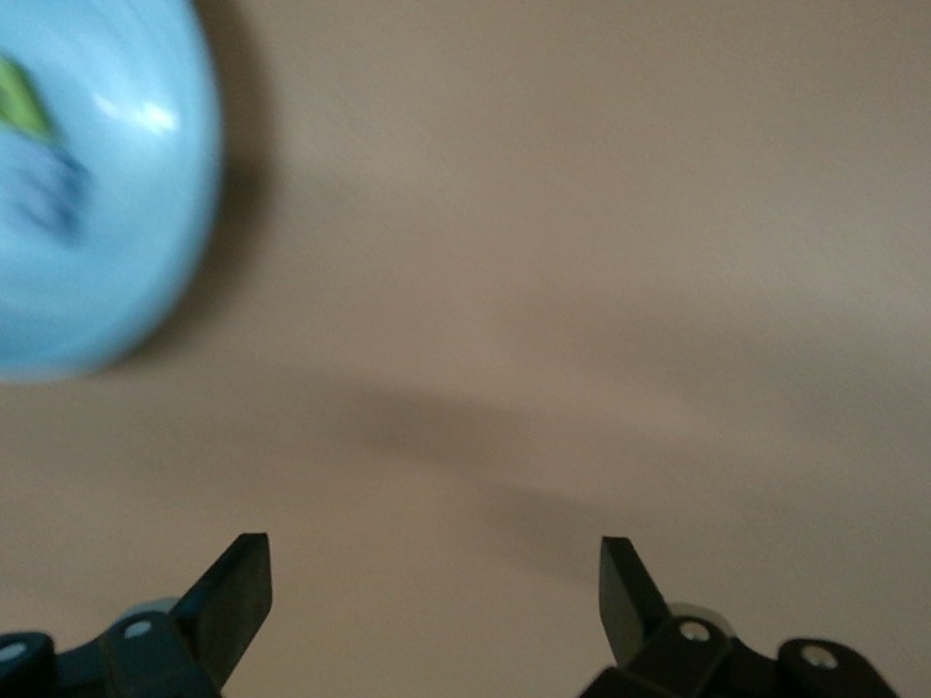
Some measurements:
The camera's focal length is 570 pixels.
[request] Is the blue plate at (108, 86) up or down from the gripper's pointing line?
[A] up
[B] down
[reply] [A]
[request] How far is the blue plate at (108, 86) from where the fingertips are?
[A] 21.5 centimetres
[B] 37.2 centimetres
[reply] [A]
